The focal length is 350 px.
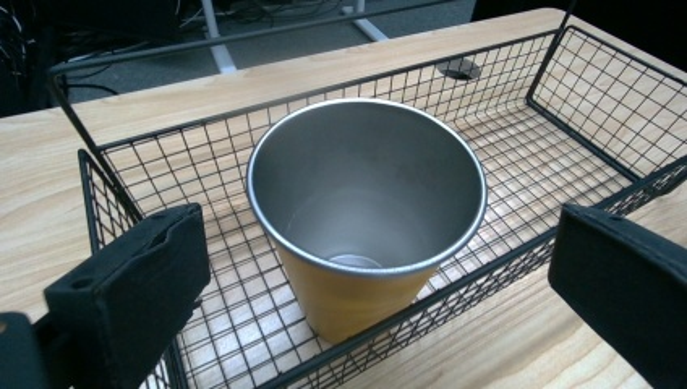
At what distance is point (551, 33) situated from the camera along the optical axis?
300 millimetres

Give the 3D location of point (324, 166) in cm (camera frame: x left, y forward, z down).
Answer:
(0.9, 17.2, -1.4)

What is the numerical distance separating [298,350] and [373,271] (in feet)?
0.386

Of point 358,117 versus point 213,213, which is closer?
point 358,117

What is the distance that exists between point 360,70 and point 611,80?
287mm

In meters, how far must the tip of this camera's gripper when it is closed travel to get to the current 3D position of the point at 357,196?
0.077

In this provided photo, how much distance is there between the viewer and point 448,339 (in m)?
0.202

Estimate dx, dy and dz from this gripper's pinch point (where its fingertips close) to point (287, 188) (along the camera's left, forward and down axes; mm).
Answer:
(35, 47, -10)

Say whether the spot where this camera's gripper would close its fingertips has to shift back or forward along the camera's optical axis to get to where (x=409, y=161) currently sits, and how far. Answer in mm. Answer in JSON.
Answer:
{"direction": "forward", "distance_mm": 51}

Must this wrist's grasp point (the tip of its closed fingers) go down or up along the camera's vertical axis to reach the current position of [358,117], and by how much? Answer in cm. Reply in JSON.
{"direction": "up", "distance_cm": 4.2}

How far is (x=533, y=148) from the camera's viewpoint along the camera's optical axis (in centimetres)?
31.0

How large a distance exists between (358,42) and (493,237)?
163.6cm

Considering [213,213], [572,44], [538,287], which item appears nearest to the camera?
[538,287]

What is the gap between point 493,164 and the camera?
0.959ft

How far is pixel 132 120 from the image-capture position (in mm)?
307

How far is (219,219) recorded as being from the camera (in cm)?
24.5

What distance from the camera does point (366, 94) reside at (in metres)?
0.350

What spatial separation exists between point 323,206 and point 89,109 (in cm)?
26.4

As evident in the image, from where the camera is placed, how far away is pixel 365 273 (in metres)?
0.100

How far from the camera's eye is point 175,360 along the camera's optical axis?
0.603ft

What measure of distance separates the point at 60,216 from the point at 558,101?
0.447 metres

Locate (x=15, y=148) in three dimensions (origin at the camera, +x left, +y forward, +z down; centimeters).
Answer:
(26.3, 27.9, -3.7)

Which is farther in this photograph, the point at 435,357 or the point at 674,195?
the point at 674,195

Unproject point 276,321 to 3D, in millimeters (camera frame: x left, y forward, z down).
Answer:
(39, 202, 73)

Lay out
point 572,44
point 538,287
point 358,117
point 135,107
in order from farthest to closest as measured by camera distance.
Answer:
point 572,44
point 135,107
point 538,287
point 358,117

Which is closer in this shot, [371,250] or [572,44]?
[371,250]

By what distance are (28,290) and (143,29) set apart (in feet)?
4.927
